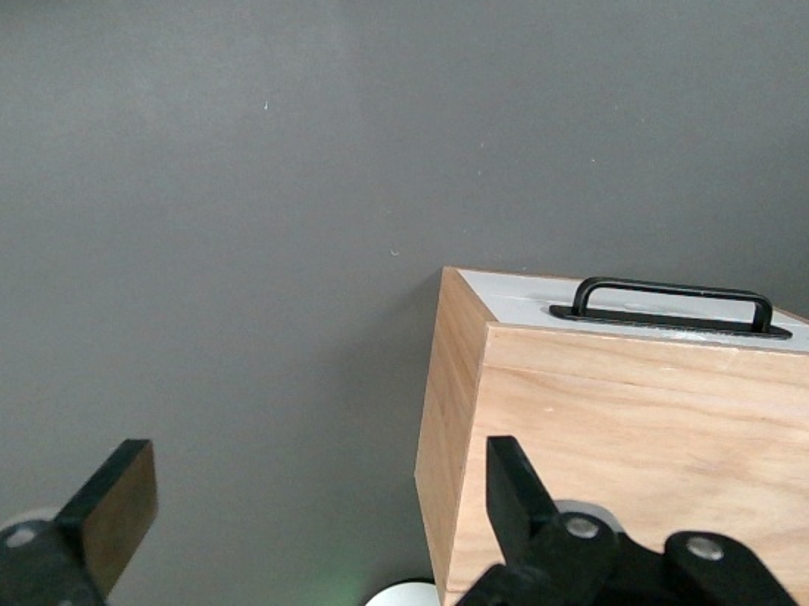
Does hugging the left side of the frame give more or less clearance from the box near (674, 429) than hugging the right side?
More.

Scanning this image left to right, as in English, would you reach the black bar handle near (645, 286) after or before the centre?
After.

